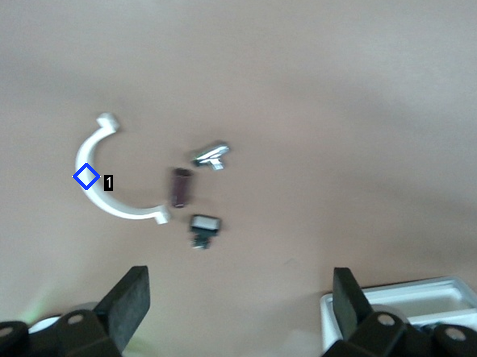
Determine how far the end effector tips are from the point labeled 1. 431 millimeters.
